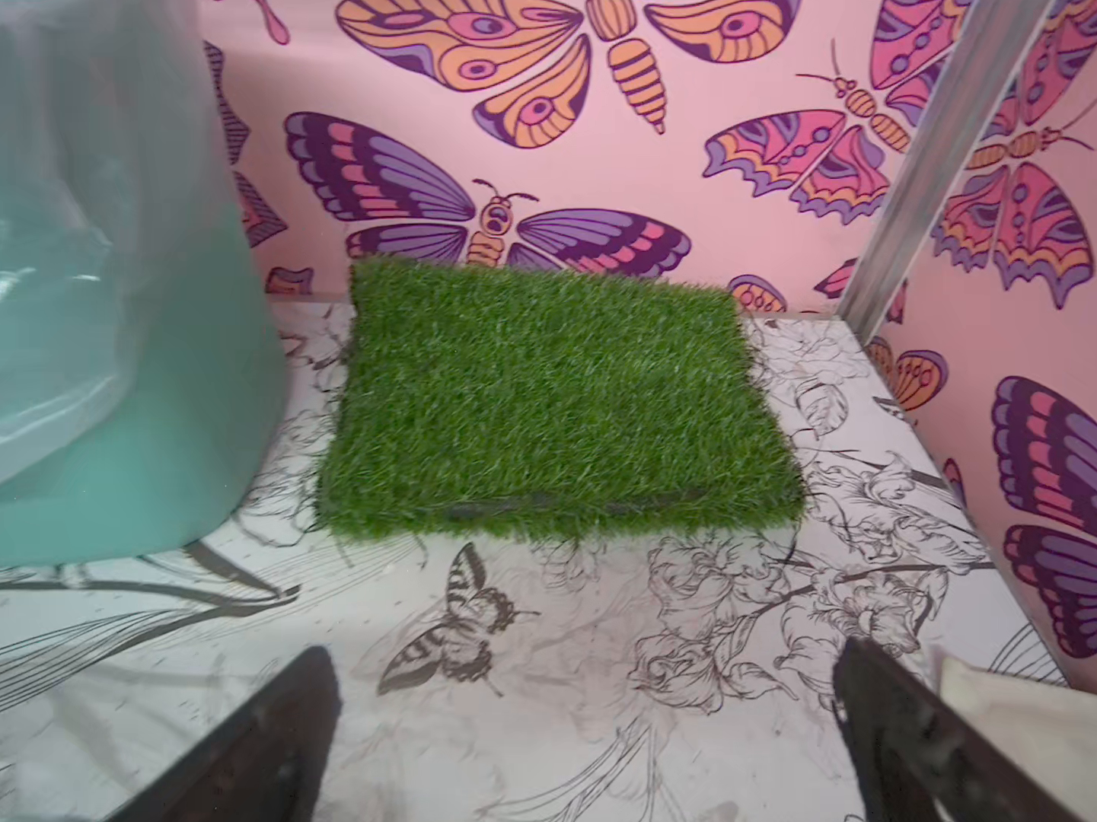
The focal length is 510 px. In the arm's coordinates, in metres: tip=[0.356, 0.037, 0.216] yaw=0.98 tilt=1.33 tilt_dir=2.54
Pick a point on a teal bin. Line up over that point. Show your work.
Teal bin: at (80, 364)
Where the gripper would land: below the image
Error right in the image ≈ -0.208 m
Error up in the image ≈ 0.124 m
Image right, in the arm's axes = (cos(yaw), sin(yaw)) = (cos(0.98), sin(0.98)) = (0.557, 0.830)
Image up, in the arm's axes = (-sin(yaw), cos(yaw)) = (-0.830, 0.557)
Move = error right × image right + error up × image up = -0.208 × (0.557, 0.830) + 0.124 × (-0.830, 0.557) = (-0.219, -0.104) m
Goal = tip + move = (0.356, 0.037) + (-0.219, -0.104) = (0.137, -0.067) m
Length of the move = √((-0.219)² + (-0.104)²) = 0.242 m
Lined up before moving (within 0.02 m)? 0.242 ≥ 0.02, so no
